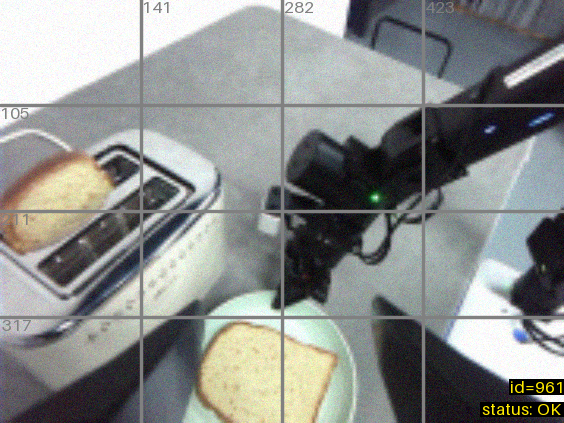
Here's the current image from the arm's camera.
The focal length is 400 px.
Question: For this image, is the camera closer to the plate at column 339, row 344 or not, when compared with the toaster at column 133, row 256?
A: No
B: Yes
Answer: A

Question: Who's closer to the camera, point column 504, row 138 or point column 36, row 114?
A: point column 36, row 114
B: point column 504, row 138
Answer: B

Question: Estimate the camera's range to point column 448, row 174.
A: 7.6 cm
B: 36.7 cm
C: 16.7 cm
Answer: B

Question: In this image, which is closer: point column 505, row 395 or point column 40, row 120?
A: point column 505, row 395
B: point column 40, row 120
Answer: A

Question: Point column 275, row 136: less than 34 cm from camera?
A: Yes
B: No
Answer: B

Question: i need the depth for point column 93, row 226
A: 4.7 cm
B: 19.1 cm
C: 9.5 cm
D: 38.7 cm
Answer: D

